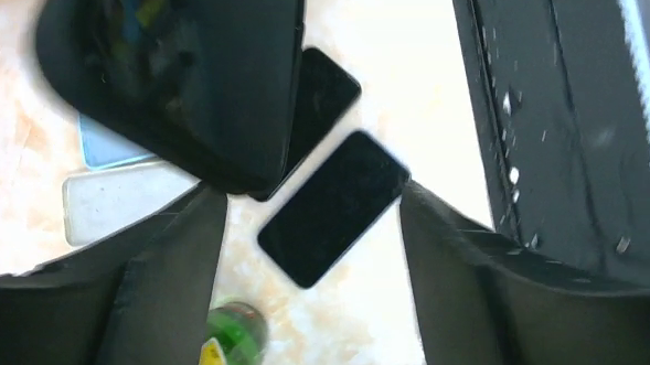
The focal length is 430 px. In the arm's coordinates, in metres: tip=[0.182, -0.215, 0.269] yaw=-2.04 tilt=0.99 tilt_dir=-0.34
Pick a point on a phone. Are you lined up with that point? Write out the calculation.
Phone: pixel (360, 180)
Where the gripper would land if lowered straight down: (367, 187)
Gap right in the image: about -0.007 m
Gap up in the image: about 0.007 m
Image right, in the arm's axes = (cos(yaw), sin(yaw)) = (cos(-2.04), sin(-2.04)) = (-0.452, -0.892)
Image up, in the arm's axes = (-sin(yaw), cos(yaw)) = (0.892, -0.452)
Move = gap right * image right + gap up * image up = -0.007 * (-0.452, -0.892) + 0.007 * (0.892, -0.452) = (0.009, 0.003) m
Goal = tip + move = (0.182, -0.215) + (0.009, 0.003) = (0.191, -0.212) m
Length of the move = sqrt(0.009^2 + 0.003^2) = 0.009 m
Lined up (within 0.02 m)? 0.009 < 0.02, so yes
